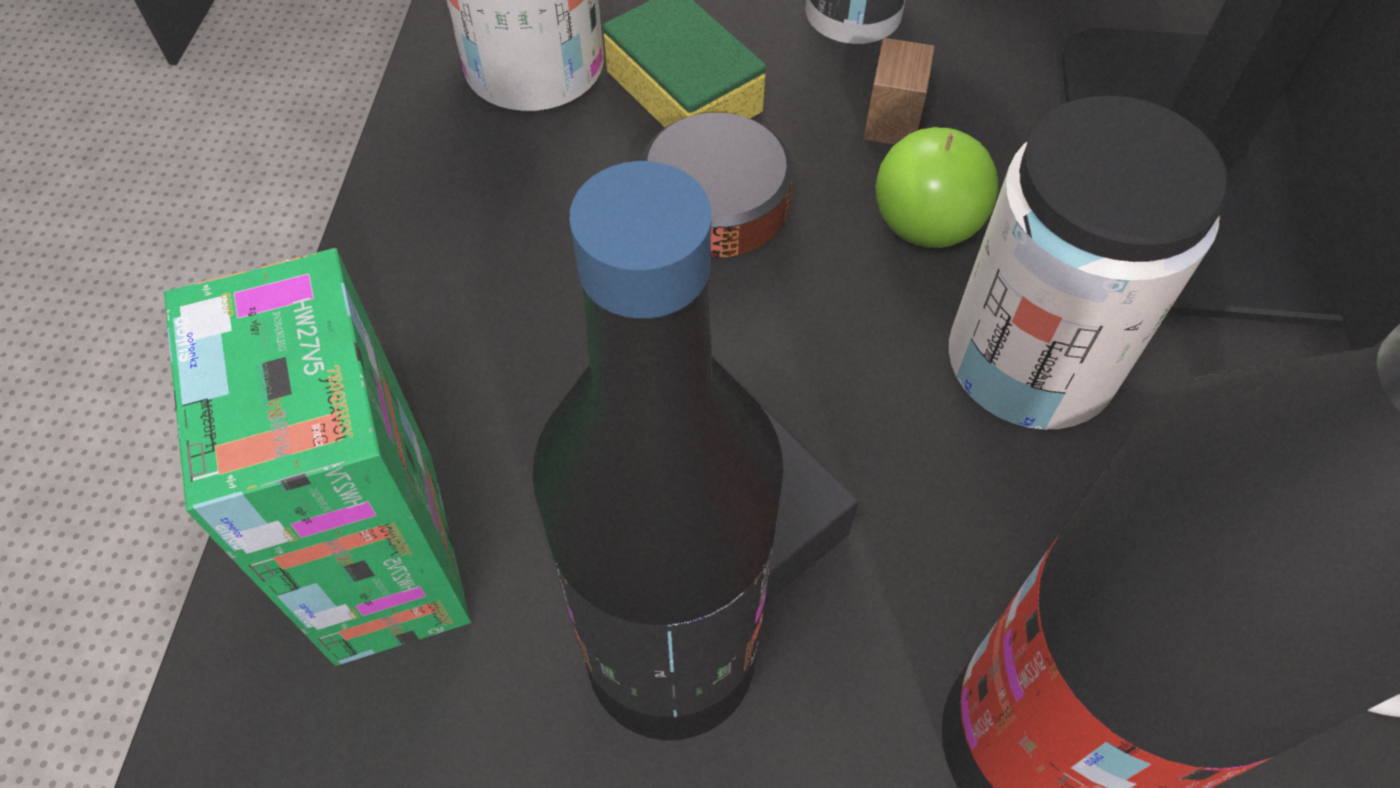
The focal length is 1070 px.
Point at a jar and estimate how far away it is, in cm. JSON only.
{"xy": [1084, 258], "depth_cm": 43.3}
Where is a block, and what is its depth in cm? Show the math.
Position in the image: (898, 90)
Opposite edges: (873, 87), (925, 97)
Size in the image = sqrt((925 - 873)**2 + (97 - 87)**2) = 53 px
True size ~ 3.0 cm
Distance from the camera = focal length * true size / size in the image = 1070 * 3.0 / 53 = 60.6 cm
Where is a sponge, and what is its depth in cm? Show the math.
Position in the image: (682, 62)
Opposite edges: (623, 14), (737, 114)
Size in the image = sqrt((737 - 623)**2 + (114 - 14)**2) = 152 px
True size ~ 9.5 cm
Distance from the camera = focal length * true size / size in the image = 1070 * 9.5 / 152 = 66.9 cm
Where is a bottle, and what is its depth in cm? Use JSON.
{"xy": [657, 467], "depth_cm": 28.0}
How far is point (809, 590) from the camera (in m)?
0.499
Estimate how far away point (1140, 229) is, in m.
0.420
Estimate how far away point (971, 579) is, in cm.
50.2
